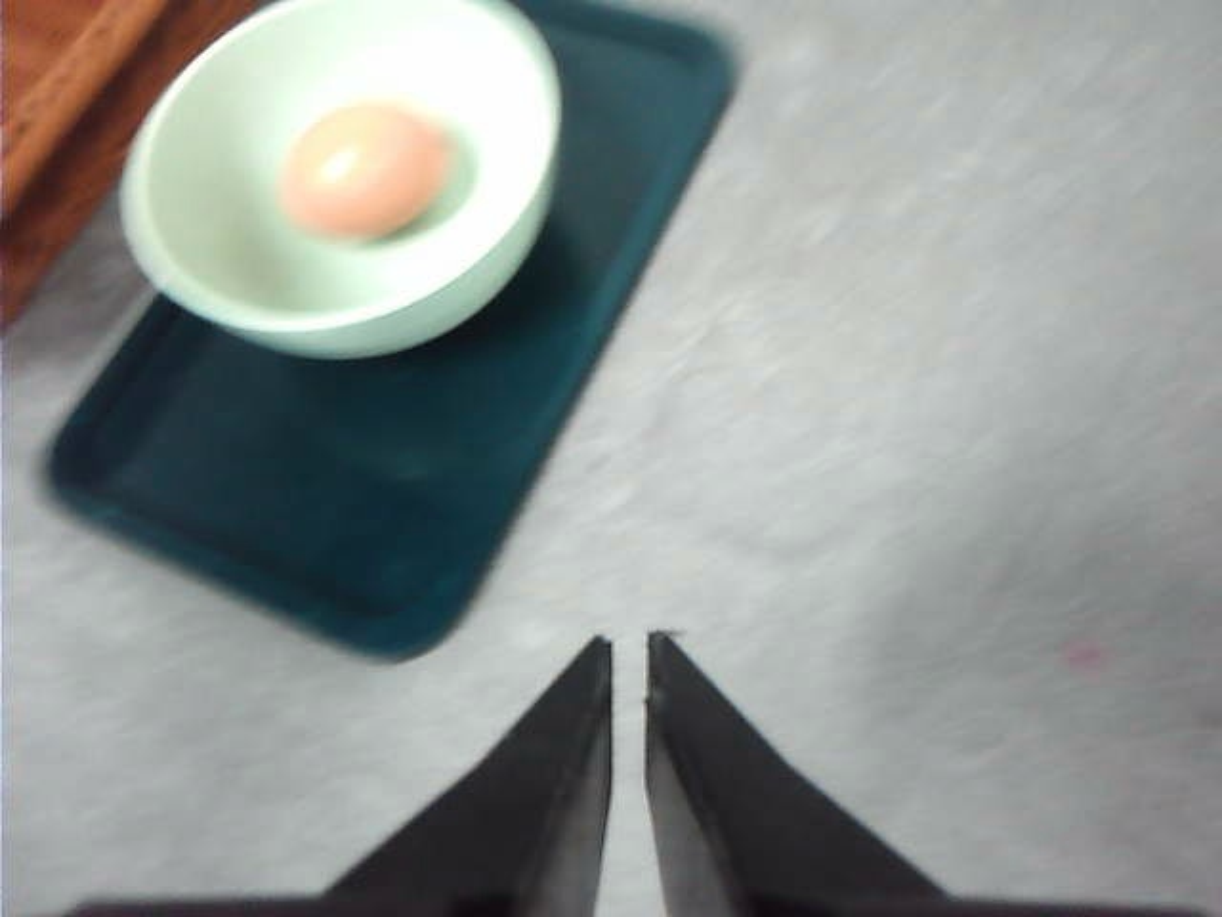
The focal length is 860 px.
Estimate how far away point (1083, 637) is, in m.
0.257
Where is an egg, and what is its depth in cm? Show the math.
Position in the image: (363, 172)
Edges: (281, 170), (445, 170)
Size in the image = 445 - 281 = 164 px
True size ≈ 5.8 cm
Depth = focal length · true size / size in the image = 860 · 5.8 / 164 = 30.4 cm
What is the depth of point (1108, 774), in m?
0.243
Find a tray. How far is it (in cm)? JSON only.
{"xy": [350, 491], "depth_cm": 29.0}
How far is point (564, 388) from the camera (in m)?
0.296
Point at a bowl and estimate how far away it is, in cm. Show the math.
Position in the image: (214, 243)
Edges: (123, 178), (550, 178)
Size in the image = 550 - 123 = 427 px
True size ≈ 12.7 cm
Depth = focal length · true size / size in the image = 860 · 12.7 / 427 = 25.6 cm
